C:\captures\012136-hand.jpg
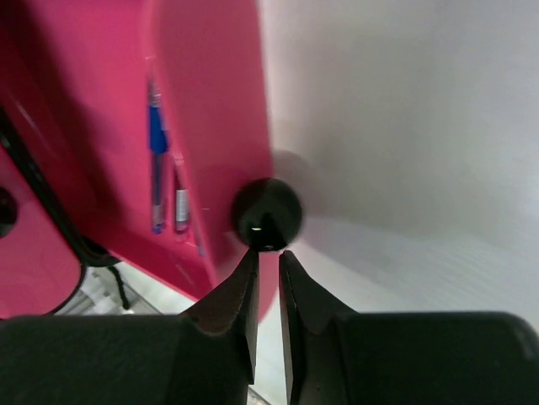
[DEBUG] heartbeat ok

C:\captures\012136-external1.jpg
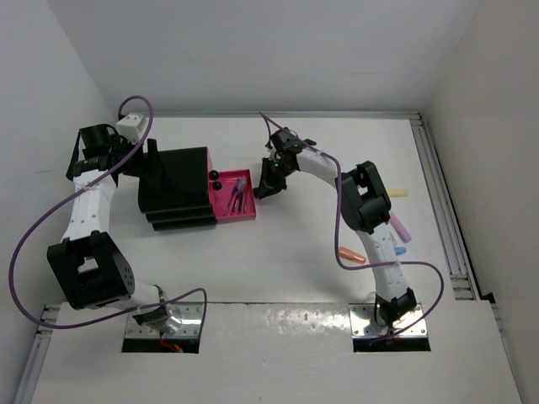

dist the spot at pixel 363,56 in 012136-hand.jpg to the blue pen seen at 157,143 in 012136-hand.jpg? ~10.5 centimetres.
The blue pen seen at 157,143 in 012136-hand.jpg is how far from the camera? ~16.1 centimetres.
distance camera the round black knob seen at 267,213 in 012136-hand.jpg ~11.4 centimetres.
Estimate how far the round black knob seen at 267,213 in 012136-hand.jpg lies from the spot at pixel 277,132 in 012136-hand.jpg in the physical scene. ~4.1 centimetres.
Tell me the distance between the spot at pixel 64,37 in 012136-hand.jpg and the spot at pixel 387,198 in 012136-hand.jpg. ~17.8 centimetres.
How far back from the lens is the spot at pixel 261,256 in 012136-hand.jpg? ~14.1 centimetres.
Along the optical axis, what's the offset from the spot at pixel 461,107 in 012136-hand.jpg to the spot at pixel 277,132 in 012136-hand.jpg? ~4.6 centimetres.
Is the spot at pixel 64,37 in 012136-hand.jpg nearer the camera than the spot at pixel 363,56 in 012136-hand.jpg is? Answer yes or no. No.
